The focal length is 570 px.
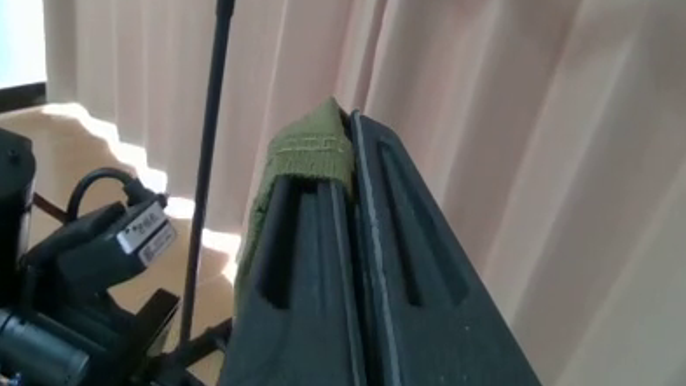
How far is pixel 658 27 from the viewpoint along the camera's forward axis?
0.686 m

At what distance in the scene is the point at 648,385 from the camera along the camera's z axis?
0.886 metres

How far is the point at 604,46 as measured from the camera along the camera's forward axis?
72.9 cm

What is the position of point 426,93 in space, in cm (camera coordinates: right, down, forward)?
(12.6, -15.5, 88.6)

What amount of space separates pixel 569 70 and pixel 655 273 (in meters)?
0.300

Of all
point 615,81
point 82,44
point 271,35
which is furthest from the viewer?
point 82,44

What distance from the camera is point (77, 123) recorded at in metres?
1.552

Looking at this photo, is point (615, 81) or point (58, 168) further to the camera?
point (58, 168)

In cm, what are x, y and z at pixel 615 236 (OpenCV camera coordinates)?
(37.0, 5.9, 81.3)

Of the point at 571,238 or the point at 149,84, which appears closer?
the point at 571,238

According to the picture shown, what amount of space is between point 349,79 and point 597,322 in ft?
1.752

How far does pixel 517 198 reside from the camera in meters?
0.882

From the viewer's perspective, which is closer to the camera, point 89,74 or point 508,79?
point 508,79

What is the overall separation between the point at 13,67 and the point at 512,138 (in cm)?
164.1

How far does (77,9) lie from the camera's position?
1323 mm

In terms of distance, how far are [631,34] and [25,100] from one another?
1.821 m

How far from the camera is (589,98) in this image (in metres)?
0.767

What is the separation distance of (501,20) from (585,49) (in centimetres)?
11.2

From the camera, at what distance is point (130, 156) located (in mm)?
1444

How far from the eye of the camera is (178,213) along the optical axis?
1.414 metres

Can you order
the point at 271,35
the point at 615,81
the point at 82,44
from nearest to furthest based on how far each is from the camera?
the point at 615,81, the point at 271,35, the point at 82,44

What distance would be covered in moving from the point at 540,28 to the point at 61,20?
1196mm

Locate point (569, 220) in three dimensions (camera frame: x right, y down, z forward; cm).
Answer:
(32.3, 3.9, 84.8)
